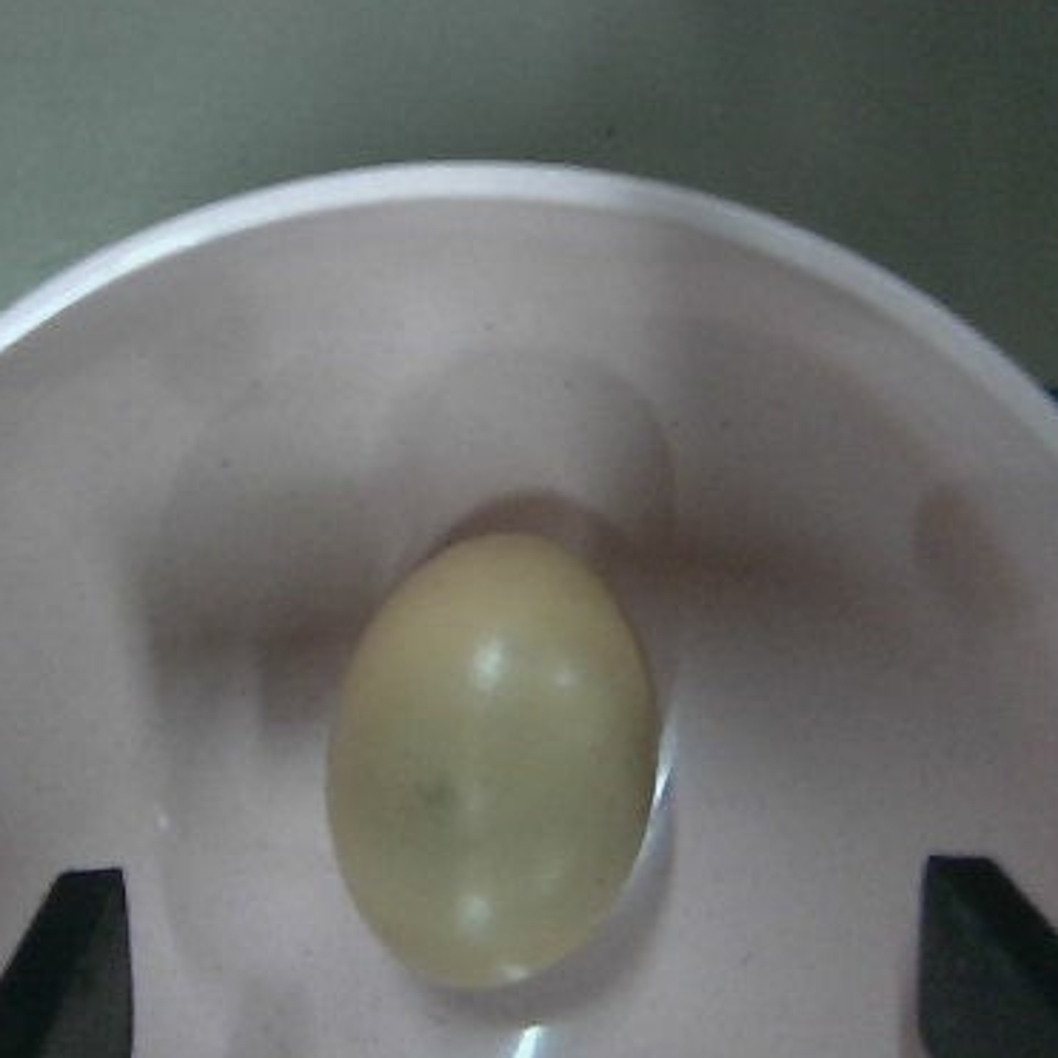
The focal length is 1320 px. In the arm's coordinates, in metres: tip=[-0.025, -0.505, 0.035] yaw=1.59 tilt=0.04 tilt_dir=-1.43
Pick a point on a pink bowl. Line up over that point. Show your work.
Pink bowl: at (52, 643)
Going straight down, the gripper lands at: (514, 898)
Gap right in the image ≈ -0.060 m
Gap up in the image ≈ 0.028 m
Image right, in the arm's axes = (cos(yaw), sin(yaw)) = (cos(1.59), sin(1.59)) = (-0.019, 1.000)
Image up, in the arm's axes = (-sin(yaw), cos(yaw)) = (-1.000, -0.019)
Move = gap right · image right + gap up · image up = -0.060 · (-0.019, 1.000) + 0.028 · (-1.000, -0.019) = (-0.027, -0.061) m
Goal = tip + move = (-0.025, -0.505) + (-0.027, -0.061) = (-0.052, -0.566) m
Length of the move = √((-0.027)² + (-0.061)²) = 0.067 m
Lined up to begin with (within 0.02 m)? 0.067 ≥ 0.02, so no
